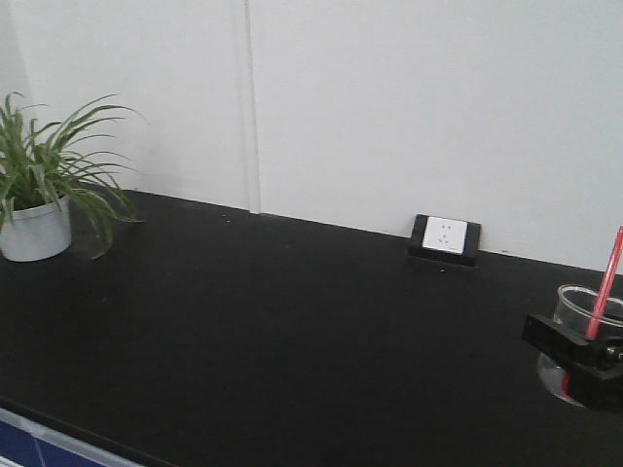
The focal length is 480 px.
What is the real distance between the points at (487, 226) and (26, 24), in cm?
133.3
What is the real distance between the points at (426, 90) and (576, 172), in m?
0.352
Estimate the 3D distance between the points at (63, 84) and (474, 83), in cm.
112.5
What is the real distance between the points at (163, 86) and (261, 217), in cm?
43.3
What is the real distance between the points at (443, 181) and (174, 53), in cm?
74.1
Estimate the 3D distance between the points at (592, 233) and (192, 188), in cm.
100.0
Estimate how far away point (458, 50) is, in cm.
98.1
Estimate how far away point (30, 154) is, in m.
0.985
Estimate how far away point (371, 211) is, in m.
1.183
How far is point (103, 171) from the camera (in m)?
1.467
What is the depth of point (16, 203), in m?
1.019
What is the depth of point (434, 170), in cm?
108.5
